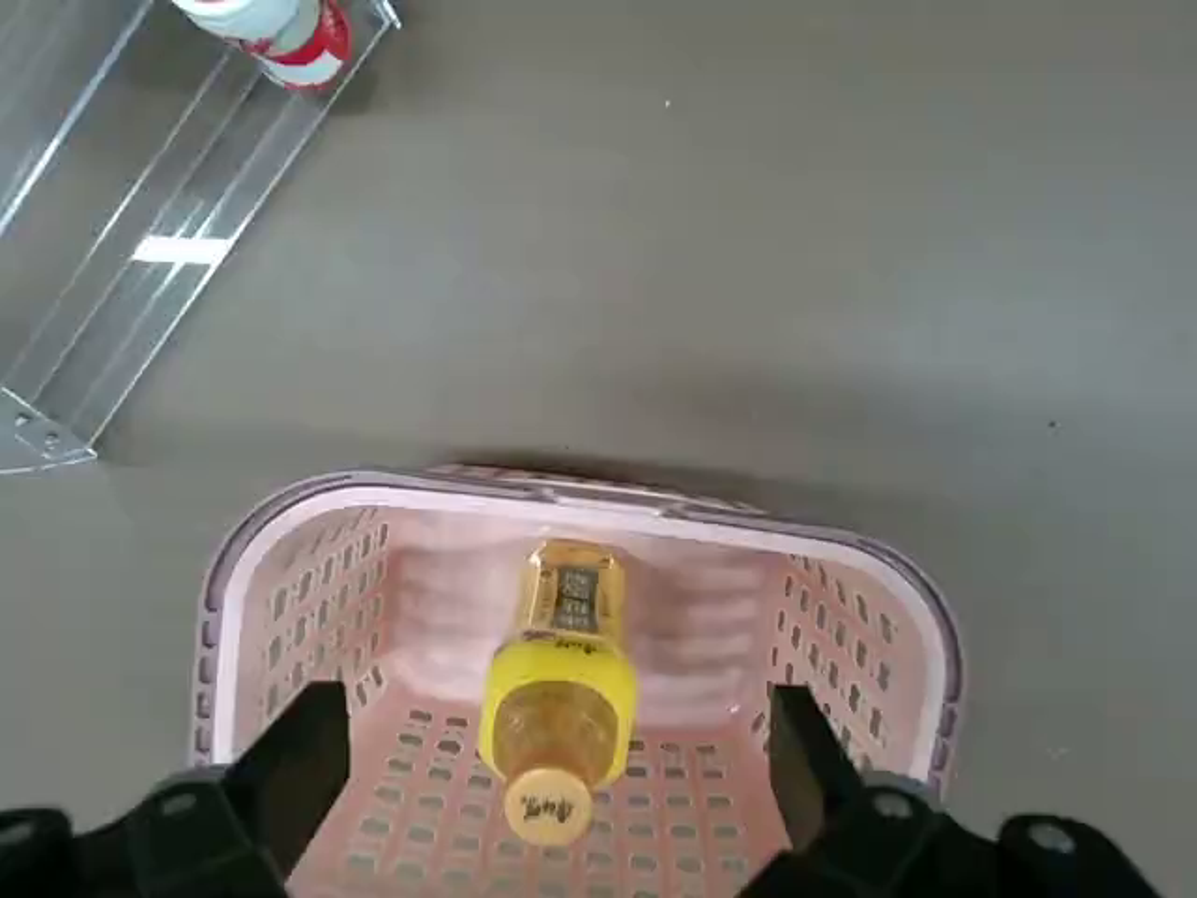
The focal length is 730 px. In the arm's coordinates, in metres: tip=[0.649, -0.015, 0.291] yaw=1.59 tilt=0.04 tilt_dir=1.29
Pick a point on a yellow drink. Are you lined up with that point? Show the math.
Yellow drink: pixel (554, 683)
Going straight down, the gripper lands at: (577, 475)
Gap right in the image ≈ -0.008 m
Gap up in the image ≈ -0.050 m
Image right, in the arm's axes = (cos(yaw), sin(yaw)) = (cos(1.59), sin(1.59)) = (-0.019, 1.000)
Image up, in the arm's axes = (-sin(yaw), cos(yaw)) = (-1.000, -0.019)
Move = gap right × image right + gap up × image up = -0.008 × (-0.019, 1.000) + (-0.050) × (-1.000, -0.019) = (0.050, -0.007) m
New position = tip + move = (0.649, -0.015) + (0.050, -0.007) = (0.699, -0.022) m
Length of the move = √(0.050² + (-0.007)²) = 0.050 m
Lined up (within 0.02 m)? 0.050 ≥ 0.02, so no
